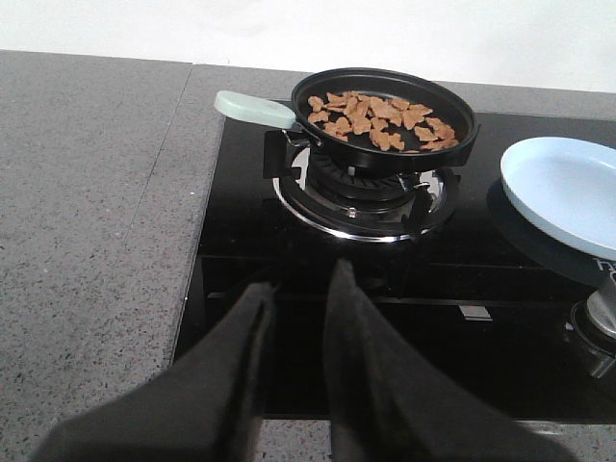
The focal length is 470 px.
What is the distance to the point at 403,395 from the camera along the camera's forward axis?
68 mm

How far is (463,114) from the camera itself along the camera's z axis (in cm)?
43.9

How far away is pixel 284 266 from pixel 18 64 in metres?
0.493

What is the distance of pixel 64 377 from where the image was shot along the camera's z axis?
298 millimetres

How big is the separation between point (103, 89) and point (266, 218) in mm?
318

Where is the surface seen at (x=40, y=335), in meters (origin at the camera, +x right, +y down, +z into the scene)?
(-0.180, 0.084, 0.319)

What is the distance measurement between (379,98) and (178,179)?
0.210 metres

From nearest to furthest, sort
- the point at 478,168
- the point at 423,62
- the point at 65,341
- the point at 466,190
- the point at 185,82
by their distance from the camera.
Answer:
the point at 65,341
the point at 466,190
the point at 478,168
the point at 185,82
the point at 423,62

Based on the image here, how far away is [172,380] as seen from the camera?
0.226 ft

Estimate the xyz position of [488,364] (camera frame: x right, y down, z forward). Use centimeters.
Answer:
(12.4, 10.7, 32.8)

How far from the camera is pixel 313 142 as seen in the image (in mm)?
393

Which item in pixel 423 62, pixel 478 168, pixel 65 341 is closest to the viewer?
pixel 65 341

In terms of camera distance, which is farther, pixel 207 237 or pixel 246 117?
pixel 207 237

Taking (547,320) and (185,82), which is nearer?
(547,320)

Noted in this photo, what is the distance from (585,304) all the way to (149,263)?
1.103ft

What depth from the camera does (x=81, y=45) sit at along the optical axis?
2.162 feet

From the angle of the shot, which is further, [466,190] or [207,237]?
[466,190]

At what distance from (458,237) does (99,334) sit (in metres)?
0.303

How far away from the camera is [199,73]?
654mm

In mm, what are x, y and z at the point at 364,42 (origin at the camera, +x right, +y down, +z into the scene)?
(78, -236, 669)

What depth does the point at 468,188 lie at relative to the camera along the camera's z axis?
1.613ft

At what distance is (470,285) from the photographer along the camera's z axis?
384 millimetres

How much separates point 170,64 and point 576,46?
0.579m
